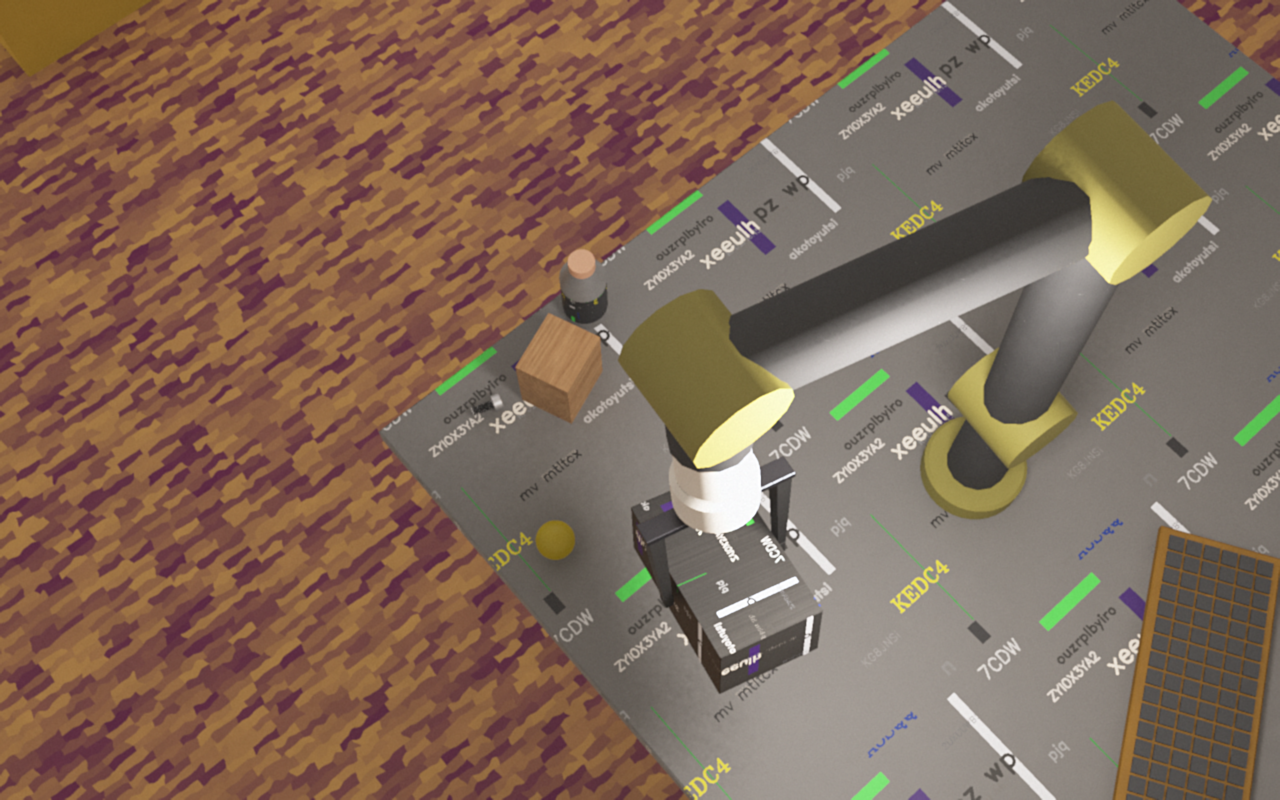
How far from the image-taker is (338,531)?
2507 millimetres

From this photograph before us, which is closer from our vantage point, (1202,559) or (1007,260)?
(1007,260)

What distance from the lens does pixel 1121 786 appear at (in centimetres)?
139.9

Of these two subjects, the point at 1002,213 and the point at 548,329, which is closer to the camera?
the point at 1002,213

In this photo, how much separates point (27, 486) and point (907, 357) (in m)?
1.73

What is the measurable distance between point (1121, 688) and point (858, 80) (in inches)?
31.68

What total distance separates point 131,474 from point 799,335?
1.94 meters

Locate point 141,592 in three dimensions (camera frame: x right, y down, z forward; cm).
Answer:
(-88.9, 34.3, 246.4)

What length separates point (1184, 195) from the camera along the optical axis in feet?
2.97

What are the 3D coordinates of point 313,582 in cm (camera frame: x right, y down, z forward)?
(-58.4, 32.6, 247.0)

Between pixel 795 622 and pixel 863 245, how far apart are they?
26.23 inches

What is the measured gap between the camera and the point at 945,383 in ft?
5.22

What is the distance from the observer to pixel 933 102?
1.74m

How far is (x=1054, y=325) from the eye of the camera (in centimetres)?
109.9

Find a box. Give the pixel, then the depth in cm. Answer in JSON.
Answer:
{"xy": [735, 597], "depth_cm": 114.1}

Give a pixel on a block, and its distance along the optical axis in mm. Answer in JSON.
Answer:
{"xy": [559, 368], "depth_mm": 1501}

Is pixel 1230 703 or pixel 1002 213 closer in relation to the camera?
pixel 1002 213

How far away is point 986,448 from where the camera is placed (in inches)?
55.14

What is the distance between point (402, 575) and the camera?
247.4 centimetres
